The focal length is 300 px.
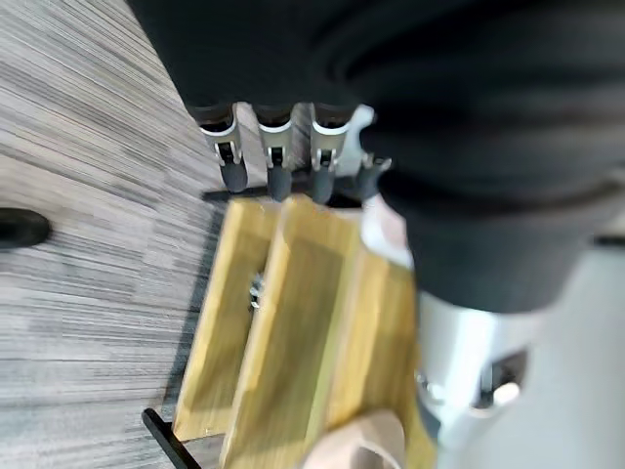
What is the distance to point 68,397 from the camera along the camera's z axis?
0.57 metres

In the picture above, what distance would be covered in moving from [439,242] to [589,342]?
0.55 metres

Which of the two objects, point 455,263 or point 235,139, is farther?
point 235,139

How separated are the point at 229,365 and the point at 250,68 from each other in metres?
0.73

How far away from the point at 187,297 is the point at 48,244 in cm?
28.1

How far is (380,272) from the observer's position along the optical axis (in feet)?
1.64

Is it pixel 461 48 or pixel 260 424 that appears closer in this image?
pixel 461 48

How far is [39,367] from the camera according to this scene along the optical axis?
0.54 meters

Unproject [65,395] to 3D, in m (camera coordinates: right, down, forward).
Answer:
(-0.477, 0.270, 0.571)

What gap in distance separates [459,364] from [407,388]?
57.4 centimetres

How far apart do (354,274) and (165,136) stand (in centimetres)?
50.9

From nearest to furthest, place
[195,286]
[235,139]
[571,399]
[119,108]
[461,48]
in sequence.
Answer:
1. [461,48]
2. [235,139]
3. [571,399]
4. [119,108]
5. [195,286]

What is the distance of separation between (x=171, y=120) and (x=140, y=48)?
0.14m

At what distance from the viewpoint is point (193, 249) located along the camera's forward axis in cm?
72.1

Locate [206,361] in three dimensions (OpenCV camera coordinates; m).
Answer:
(-0.246, 0.239, 0.669)

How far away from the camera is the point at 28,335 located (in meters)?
0.52

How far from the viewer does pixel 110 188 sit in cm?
58.7

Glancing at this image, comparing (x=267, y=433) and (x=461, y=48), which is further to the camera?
(x=267, y=433)

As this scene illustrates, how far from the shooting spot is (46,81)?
0.50 m

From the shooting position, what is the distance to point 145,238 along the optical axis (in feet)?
2.11

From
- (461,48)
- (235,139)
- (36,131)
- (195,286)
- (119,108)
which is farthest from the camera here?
(195,286)

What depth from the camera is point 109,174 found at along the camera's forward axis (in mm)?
582

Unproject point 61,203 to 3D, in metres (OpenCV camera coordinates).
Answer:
(-0.453, -0.086, 0.534)
